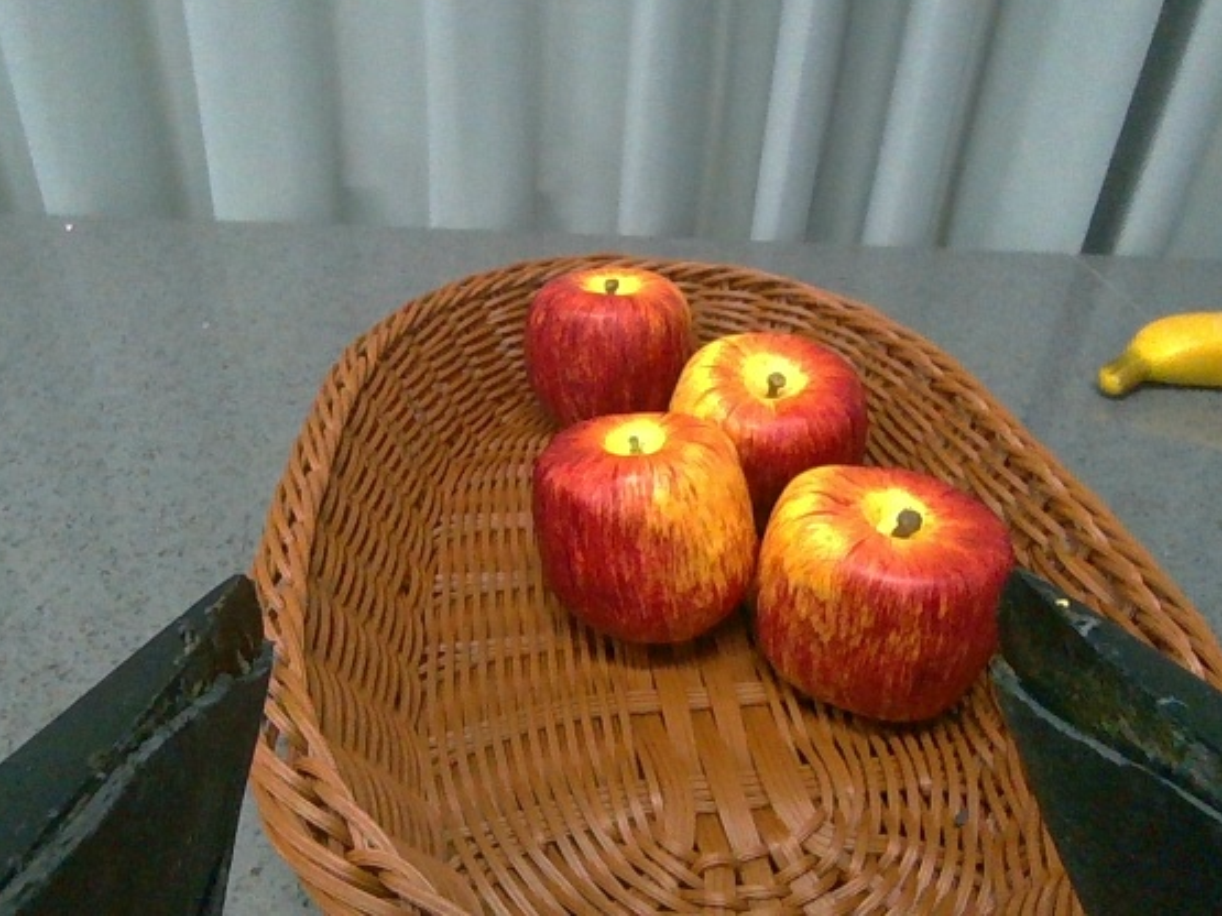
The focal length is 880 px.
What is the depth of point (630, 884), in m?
0.21
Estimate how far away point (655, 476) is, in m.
0.25
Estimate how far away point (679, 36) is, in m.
0.59
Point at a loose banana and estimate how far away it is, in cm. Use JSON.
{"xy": [1179, 351], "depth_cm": 44.7}
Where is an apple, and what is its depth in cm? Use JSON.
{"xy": [881, 589], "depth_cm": 22.5}
